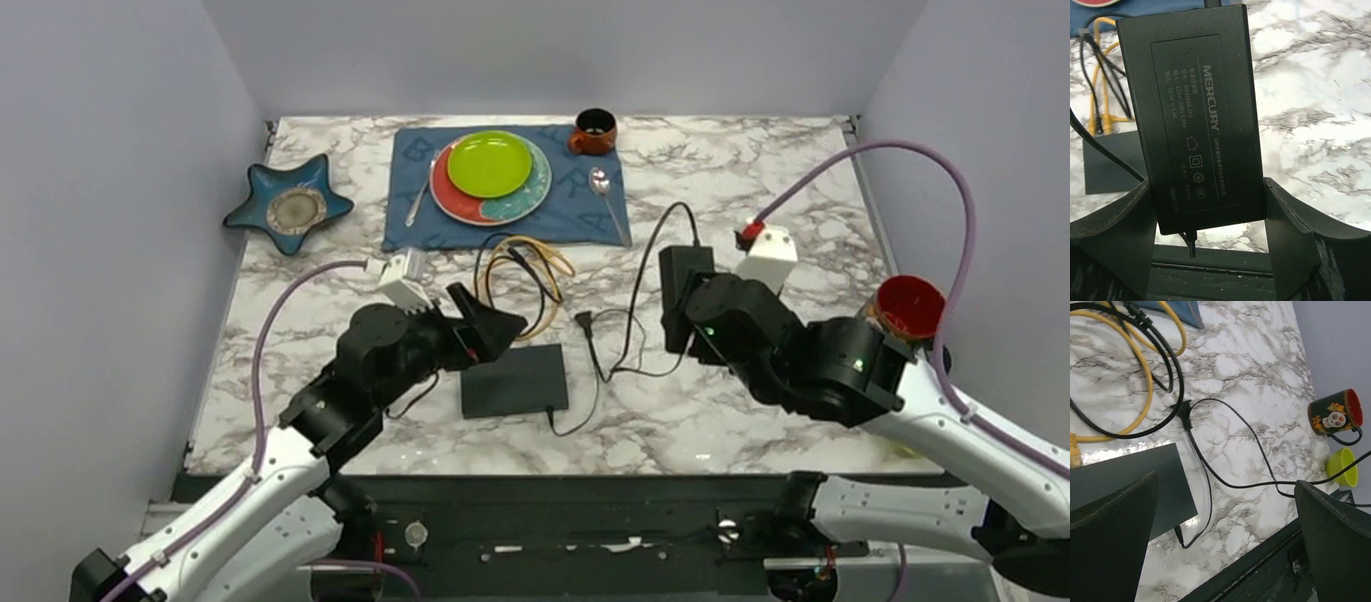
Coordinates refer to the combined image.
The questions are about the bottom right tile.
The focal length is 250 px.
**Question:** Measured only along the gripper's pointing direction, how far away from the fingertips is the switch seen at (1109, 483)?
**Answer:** approximately 57 mm

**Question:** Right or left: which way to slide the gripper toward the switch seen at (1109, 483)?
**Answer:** left

